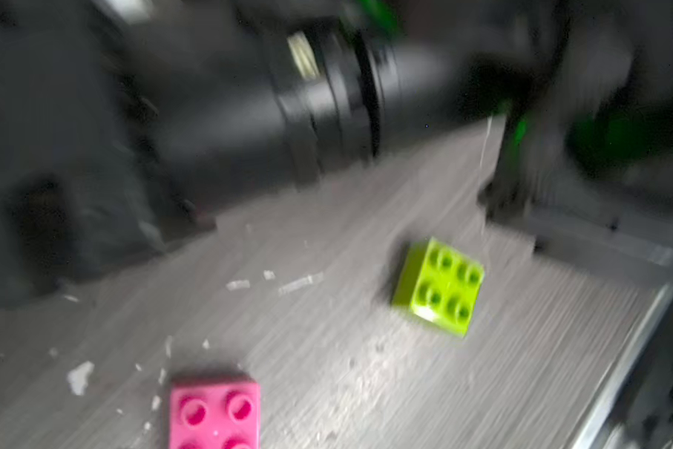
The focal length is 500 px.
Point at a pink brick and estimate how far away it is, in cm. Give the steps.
Pixel: (213, 433)
Opposite edges: (168, 428), (260, 428)
Span in pixels = 260 - 168 = 92 px
Actual span ≈ 3.2 cm
Distance = focal length × actual span / span in pixels = 500 × 3.2 / 92 = 17.4 cm
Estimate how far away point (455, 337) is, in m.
0.249
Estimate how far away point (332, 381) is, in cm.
22.0
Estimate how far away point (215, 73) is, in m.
0.118
